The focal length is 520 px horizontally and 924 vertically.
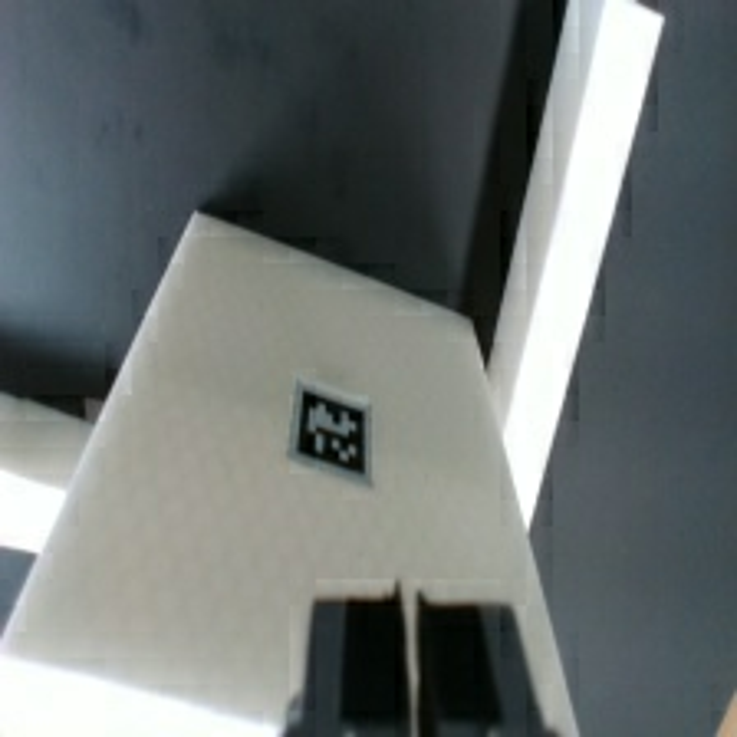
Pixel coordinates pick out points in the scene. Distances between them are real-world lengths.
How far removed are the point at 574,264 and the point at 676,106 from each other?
2.41 inches

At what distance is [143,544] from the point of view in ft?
0.377

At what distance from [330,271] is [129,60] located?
0.087 m

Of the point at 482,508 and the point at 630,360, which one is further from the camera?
the point at 630,360

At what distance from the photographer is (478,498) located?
0.157 meters

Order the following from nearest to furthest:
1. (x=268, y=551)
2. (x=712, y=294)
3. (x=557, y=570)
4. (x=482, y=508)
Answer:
(x=268, y=551) → (x=482, y=508) → (x=712, y=294) → (x=557, y=570)

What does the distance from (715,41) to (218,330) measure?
7.72 inches

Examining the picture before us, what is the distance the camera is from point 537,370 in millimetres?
205

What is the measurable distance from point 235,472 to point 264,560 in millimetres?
19

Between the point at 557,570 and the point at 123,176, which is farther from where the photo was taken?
the point at 557,570

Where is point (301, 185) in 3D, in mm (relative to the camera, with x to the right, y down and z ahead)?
(-29, -40, 210)

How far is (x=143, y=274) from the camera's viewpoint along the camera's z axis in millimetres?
218

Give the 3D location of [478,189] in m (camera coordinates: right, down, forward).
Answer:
(0.043, -0.040, 0.213)

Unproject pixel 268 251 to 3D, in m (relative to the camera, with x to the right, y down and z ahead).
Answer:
(-0.043, -0.025, 0.209)

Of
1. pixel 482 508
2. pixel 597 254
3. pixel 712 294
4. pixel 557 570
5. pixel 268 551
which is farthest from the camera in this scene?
pixel 557 570

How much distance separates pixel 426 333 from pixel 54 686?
5.64 inches

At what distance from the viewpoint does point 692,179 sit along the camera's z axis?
0.707 feet

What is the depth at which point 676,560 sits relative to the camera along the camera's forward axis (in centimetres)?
26.8

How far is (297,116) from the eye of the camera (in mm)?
203

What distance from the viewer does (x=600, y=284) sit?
22.7 centimetres

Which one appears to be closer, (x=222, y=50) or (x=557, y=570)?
(x=222, y=50)

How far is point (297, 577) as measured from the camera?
0.399 ft

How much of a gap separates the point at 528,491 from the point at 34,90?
215 mm
